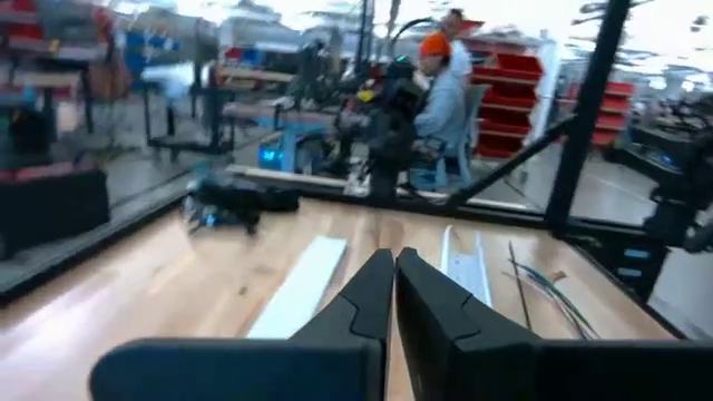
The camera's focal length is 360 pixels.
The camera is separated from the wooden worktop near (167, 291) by 15 inches.
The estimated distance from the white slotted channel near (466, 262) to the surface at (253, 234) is 13 inches.
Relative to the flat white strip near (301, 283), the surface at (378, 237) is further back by 6 inches.
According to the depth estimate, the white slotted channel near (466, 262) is 20 inches from the camera.
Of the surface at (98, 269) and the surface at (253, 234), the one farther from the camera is the surface at (253, 234).
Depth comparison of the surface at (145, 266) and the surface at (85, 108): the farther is the surface at (85, 108).
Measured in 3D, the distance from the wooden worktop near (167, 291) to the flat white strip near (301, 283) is 6 inches.
